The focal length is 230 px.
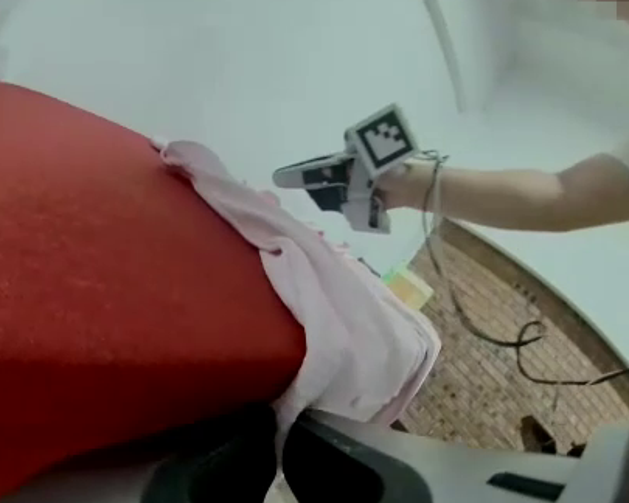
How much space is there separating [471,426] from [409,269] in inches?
46.24

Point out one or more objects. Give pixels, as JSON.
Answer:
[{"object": "garment", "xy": [347, 320]}, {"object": "pink hem", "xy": [291, 409]}]

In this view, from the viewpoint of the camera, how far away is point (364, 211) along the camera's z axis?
1.083ft

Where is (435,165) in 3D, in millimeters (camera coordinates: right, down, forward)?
(149, -108, 281)

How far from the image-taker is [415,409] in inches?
54.34

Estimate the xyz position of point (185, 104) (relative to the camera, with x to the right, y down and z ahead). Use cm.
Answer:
(-36.4, -46.2, 60.5)

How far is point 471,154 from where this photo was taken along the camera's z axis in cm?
155.1

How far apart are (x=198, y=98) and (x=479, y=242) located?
1.791 m

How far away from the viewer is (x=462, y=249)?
1.602 m

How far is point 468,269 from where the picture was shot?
1535mm

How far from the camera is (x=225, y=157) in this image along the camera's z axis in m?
0.771

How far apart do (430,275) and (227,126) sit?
1.579 m

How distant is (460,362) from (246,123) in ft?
5.766

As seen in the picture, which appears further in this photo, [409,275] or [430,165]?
[409,275]

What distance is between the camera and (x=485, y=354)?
1286 mm

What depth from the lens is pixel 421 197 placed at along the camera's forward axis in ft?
0.996

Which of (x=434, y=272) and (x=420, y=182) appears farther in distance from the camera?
(x=434, y=272)

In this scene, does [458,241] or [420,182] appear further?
[458,241]
